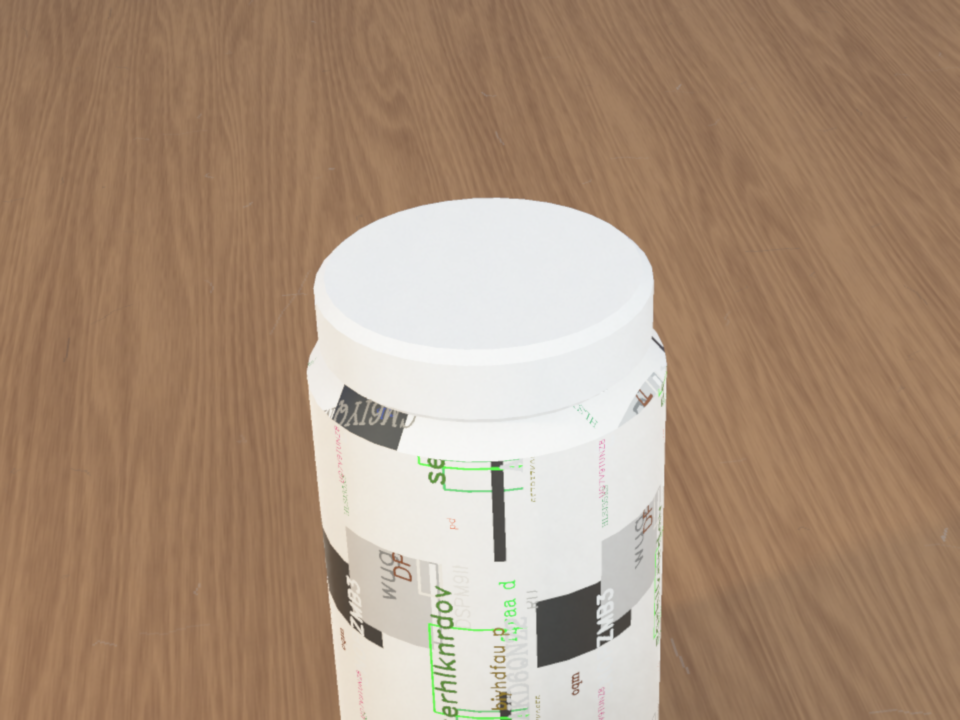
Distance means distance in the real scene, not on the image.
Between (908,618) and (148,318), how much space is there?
267mm

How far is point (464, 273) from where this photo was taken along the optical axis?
0.33 metres

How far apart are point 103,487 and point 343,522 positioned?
18.0 cm

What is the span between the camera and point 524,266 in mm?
335

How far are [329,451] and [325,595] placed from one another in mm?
130

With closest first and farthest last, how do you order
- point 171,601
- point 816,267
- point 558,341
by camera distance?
1. point 558,341
2. point 171,601
3. point 816,267

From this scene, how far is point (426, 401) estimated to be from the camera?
315mm

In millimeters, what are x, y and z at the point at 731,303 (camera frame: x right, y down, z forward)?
(81, -18, 579)

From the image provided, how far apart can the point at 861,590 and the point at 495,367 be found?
180 millimetres

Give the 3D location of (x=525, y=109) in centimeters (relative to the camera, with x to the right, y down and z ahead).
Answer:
(1.8, -10.0, 71.9)

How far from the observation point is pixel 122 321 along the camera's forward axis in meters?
0.58

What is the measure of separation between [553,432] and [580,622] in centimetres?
4.3

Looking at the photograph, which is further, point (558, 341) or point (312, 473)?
point (312, 473)

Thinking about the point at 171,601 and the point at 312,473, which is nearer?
the point at 171,601

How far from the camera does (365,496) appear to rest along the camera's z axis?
33.1 cm

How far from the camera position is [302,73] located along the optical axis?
0.76 metres

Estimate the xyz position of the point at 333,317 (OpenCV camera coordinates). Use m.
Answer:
(-0.026, -0.008, 0.324)

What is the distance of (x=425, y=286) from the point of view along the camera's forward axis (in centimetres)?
33.0

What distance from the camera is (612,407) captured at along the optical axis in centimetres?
32.5

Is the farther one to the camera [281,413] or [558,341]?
[281,413]

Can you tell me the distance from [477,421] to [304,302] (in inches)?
11.04

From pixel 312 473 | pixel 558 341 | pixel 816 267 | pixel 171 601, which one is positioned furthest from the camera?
pixel 816 267

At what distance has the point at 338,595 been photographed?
1.167ft
